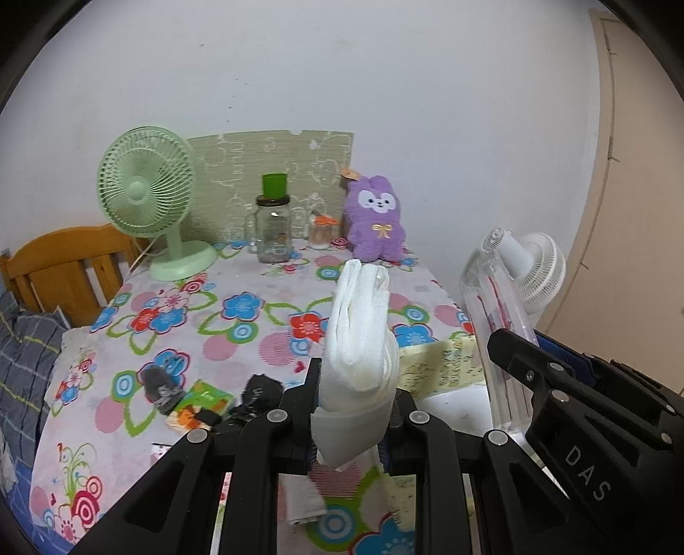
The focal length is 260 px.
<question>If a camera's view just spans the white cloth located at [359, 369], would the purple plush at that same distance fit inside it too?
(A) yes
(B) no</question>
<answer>(B) no</answer>
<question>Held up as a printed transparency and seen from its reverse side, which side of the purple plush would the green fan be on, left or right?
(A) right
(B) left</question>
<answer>(A) right</answer>
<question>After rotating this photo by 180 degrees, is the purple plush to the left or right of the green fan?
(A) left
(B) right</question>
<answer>(A) left</answer>
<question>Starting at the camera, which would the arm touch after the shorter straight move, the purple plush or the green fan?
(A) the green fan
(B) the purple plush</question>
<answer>(A) the green fan</answer>
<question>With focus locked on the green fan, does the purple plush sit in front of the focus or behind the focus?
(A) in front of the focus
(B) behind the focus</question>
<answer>(B) behind the focus</answer>
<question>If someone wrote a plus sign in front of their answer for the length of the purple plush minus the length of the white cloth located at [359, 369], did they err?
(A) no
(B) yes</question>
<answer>(A) no</answer>
